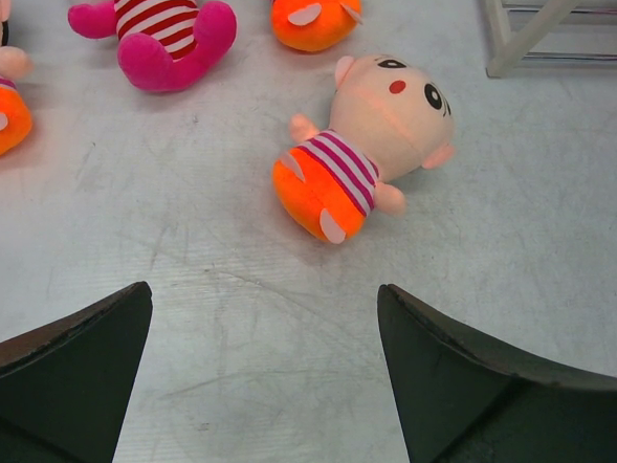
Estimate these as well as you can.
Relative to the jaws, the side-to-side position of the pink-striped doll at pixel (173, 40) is 91 mm left.
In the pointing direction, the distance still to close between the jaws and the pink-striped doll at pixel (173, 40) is 276 mm.
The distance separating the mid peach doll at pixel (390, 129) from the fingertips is 220 mm.
